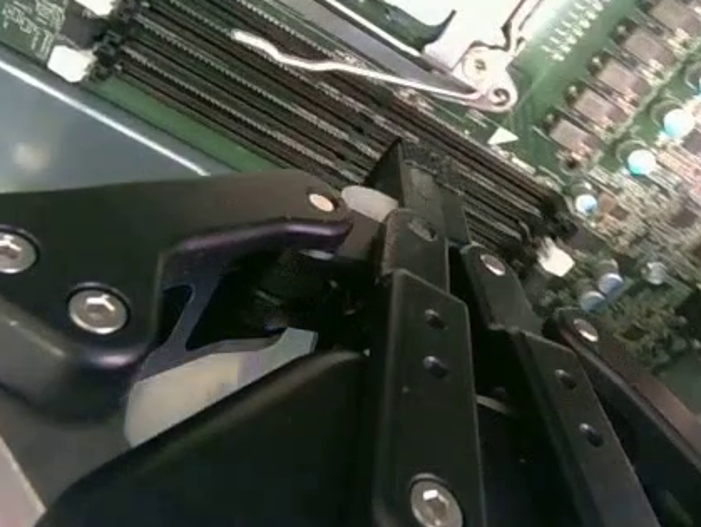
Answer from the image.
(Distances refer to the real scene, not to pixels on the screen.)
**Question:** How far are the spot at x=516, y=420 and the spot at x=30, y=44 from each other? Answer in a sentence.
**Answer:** In the real scene, the spot at x=516, y=420 and the spot at x=30, y=44 are separated by 6.8 inches, point to point.

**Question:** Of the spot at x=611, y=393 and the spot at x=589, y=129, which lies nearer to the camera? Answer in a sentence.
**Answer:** In the depth comparison of the spot at x=611, y=393 and the spot at x=589, y=129, the closer one is the spot at x=611, y=393.

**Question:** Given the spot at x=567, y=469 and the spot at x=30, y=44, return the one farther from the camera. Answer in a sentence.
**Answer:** Measured from the camera, the farther of the spot at x=567, y=469 and the spot at x=30, y=44 is the spot at x=30, y=44.

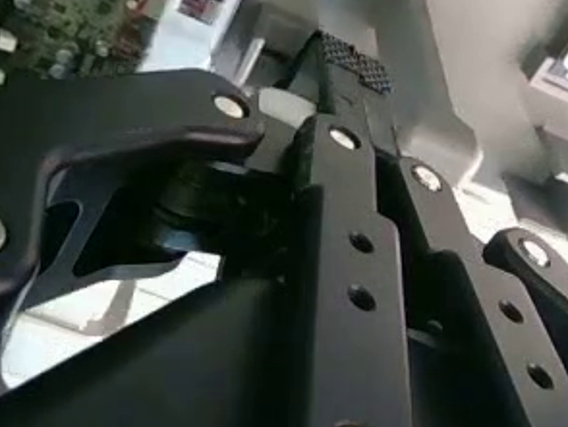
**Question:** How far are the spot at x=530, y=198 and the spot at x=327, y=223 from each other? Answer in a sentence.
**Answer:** In the real scene, the spot at x=530, y=198 and the spot at x=327, y=223 are separated by 13.4 inches, point to point.

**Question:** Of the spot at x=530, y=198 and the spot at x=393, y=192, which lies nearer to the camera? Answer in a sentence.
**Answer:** In the depth comparison of the spot at x=530, y=198 and the spot at x=393, y=192, the closer one is the spot at x=393, y=192.

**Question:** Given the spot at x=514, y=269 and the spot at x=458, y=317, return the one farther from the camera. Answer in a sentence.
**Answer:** Measured from the camera, the farther of the spot at x=514, y=269 and the spot at x=458, y=317 is the spot at x=514, y=269.

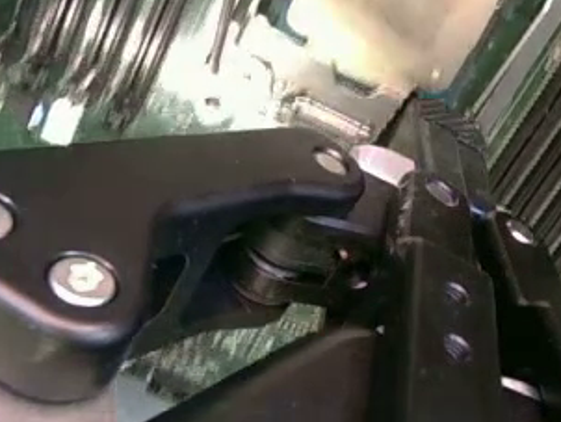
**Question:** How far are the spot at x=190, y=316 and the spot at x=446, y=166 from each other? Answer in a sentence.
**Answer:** In the real scene, the spot at x=190, y=316 and the spot at x=446, y=166 are separated by 2.4 inches, point to point.

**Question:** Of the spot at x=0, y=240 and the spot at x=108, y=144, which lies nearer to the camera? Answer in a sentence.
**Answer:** In the depth comparison of the spot at x=0, y=240 and the spot at x=108, y=144, the closer one is the spot at x=0, y=240.

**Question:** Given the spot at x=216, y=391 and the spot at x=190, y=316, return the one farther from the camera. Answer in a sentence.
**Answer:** Measured from the camera, the farther of the spot at x=216, y=391 and the spot at x=190, y=316 is the spot at x=190, y=316.

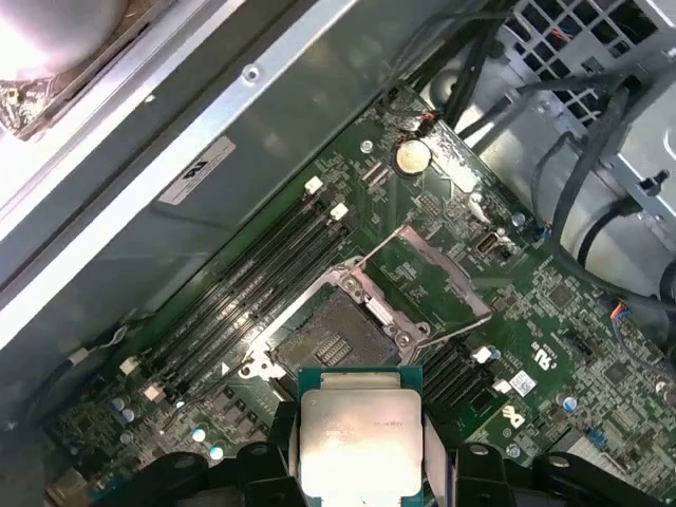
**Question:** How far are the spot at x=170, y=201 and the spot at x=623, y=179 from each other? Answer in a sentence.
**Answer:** In the real scene, the spot at x=170, y=201 and the spot at x=623, y=179 are separated by 7.3 inches, point to point.

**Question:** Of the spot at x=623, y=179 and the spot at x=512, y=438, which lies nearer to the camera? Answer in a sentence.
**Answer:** In the depth comparison of the spot at x=623, y=179 and the spot at x=512, y=438, the closer one is the spot at x=623, y=179.

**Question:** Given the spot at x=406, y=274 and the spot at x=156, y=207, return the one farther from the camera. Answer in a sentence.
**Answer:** Measured from the camera, the farther of the spot at x=406, y=274 and the spot at x=156, y=207 is the spot at x=406, y=274.

